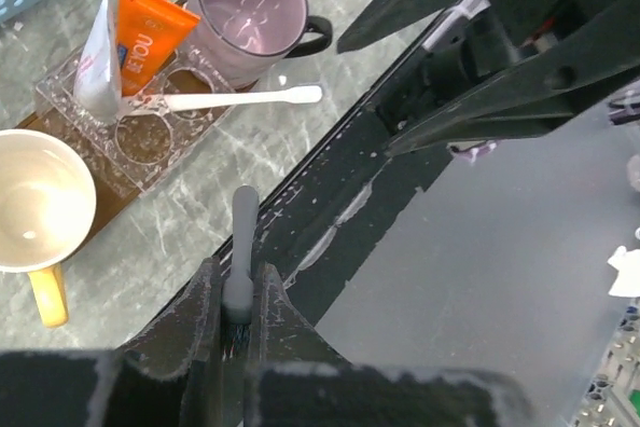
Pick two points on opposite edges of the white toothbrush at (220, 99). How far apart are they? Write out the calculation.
Actual size ≈ 13.0 cm
Edge pixels: (128, 106), (322, 92)
Size in the image = √((322 - 128)² + (106 - 92)²) = 195 px
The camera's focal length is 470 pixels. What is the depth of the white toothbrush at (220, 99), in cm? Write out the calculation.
Depth = focal length · actual size / size in the image = 470 · 13.0 / 195 = 31.3 cm
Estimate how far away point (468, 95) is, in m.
0.194
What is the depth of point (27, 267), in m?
0.254
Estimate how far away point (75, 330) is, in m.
0.385
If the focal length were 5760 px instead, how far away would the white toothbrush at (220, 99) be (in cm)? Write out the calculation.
Depth = focal length · actual size / size in the image = 5760 · 13.0 / 195 = 384.0 cm
